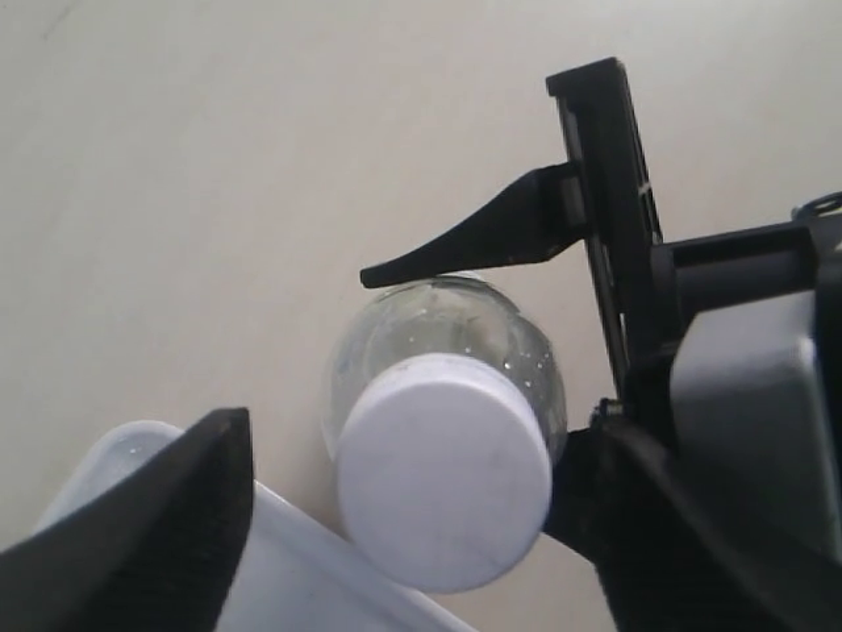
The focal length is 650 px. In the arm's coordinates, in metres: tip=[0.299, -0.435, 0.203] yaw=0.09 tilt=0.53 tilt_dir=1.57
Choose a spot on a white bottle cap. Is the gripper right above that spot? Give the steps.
White bottle cap: at (444, 469)
Spot straight below the gripper: (427, 459)
Offset right in the picture ~ 0.003 m
Offset up in the picture ~ -0.001 m
Picture right, in the arm's axes = (cos(yaw), sin(yaw)) = (cos(0.09), sin(0.09)) = (0.996, 0.090)
Picture up, in the arm's axes = (-sin(yaw), cos(yaw)) = (-0.090, 0.996)
Move = offset right * picture right + offset up * picture up = 0.003 * (0.996, 0.090) + (-0.001) * (-0.090, 0.996) = (0.003, -0.001) m
Target = tip + move = (0.299, -0.435) + (0.003, -0.001) = (0.302, -0.436) m
Distance to move = sqrt(0.003**2 + (-0.001)**2) = 0.003 m
Lined up (within 0.02 m)? 0.003 < 0.02, so yes
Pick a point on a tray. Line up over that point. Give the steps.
Tray: at (125, 447)
Spot straight below the gripper: (427, 459)
Offset right in the picture ~ -0.139 m
Offset up in the picture ~ -0.014 m
Picture right, in the arm's axes = (cos(yaw), sin(yaw)) = (cos(0.09), sin(0.09)) = (0.996, 0.090)
Picture up, in the arm's axes = (-sin(yaw), cos(yaw)) = (-0.090, 0.996)
Move = offset right * picture right + offset up * picture up = -0.139 * (0.996, 0.090) + (-0.014) * (-0.090, 0.996) = (-0.137, -0.026) m
Target = tip + move = (0.299, -0.435) + (-0.137, -0.026) = (0.162, -0.461) m
Distance to move = sqrt((-0.137)**2 + (-0.026)**2) = 0.139 m
Already lined up (within 0.02 m)? 0.139 >= 0.02, so no
